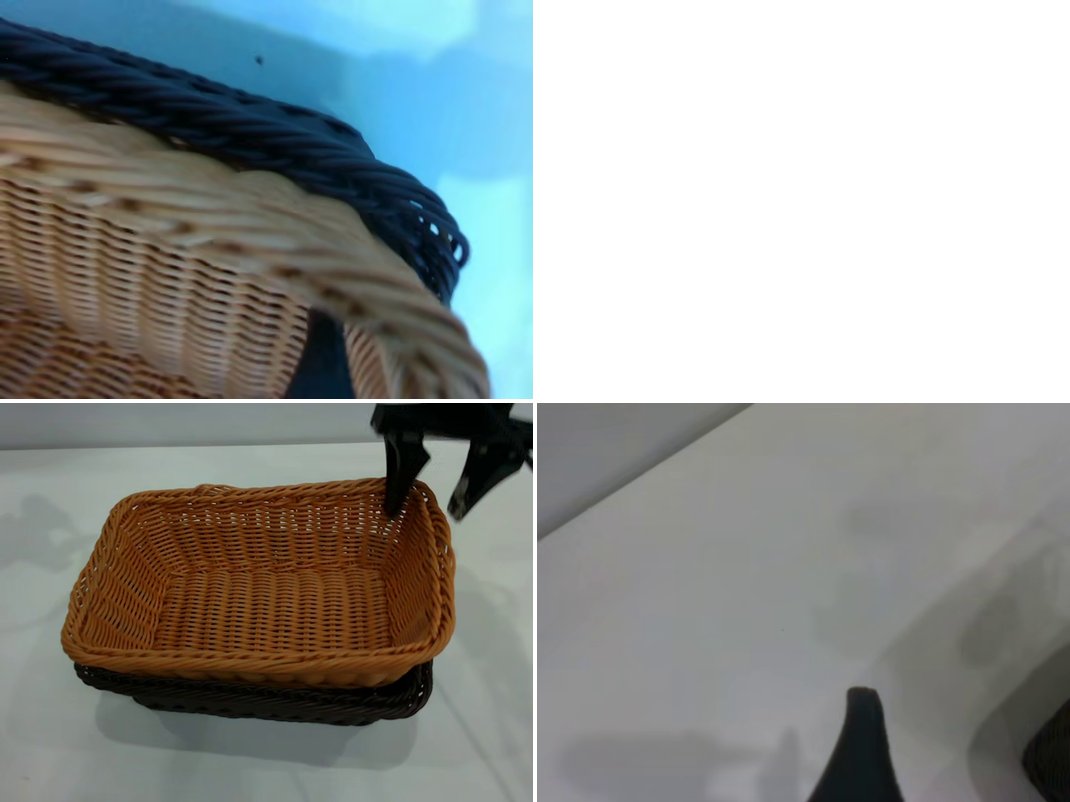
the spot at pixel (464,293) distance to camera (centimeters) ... 29
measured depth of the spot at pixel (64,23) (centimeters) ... 26
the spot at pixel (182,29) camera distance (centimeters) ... 26
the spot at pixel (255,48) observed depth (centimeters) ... 25
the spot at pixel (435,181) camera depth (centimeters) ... 26
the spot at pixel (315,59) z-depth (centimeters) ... 25
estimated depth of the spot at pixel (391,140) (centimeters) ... 26
